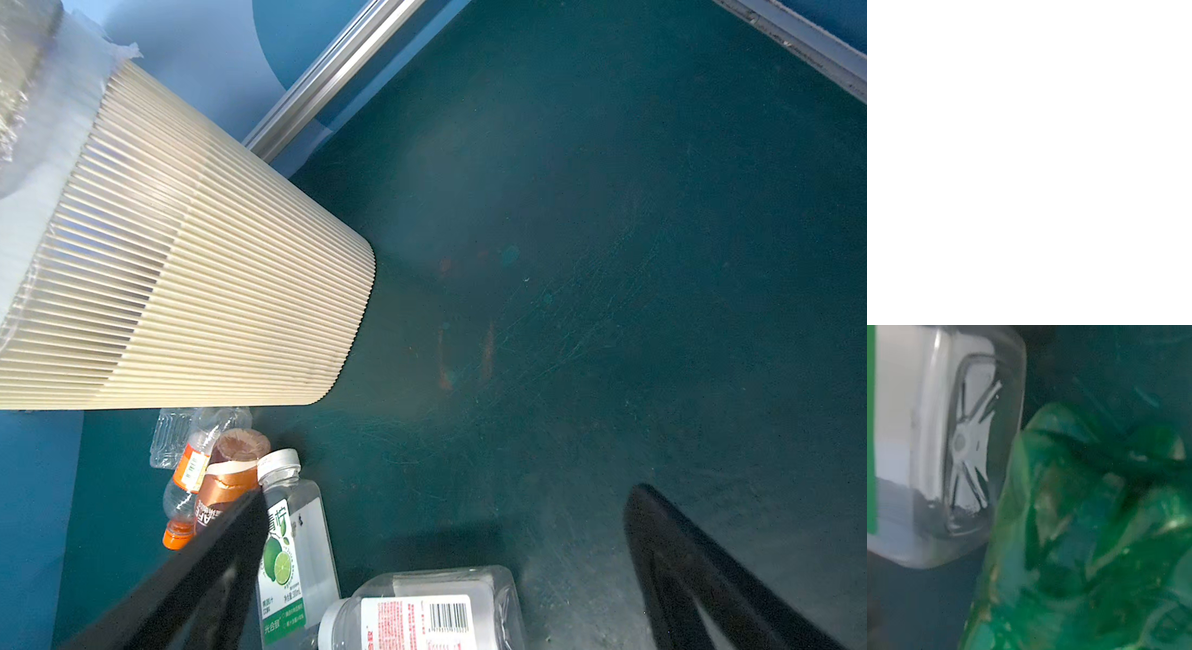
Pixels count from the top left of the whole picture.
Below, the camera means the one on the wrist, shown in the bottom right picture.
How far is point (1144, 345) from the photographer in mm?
96

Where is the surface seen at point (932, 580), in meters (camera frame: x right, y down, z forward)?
(-0.041, 0.039, 0.153)

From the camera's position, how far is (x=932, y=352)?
83mm

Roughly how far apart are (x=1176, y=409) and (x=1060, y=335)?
3.9 centimetres

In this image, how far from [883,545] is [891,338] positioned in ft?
0.160

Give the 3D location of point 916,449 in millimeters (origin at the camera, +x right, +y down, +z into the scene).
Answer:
(-26, -8, 88)

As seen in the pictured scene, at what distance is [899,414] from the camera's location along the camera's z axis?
8.8 cm

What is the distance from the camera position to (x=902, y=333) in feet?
0.276

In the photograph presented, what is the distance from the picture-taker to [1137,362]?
9.7cm

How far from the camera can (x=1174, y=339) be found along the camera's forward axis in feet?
0.302

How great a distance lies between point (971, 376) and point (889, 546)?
0.048 m

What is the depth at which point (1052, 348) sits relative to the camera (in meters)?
0.109

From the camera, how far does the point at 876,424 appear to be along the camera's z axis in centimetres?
9.2
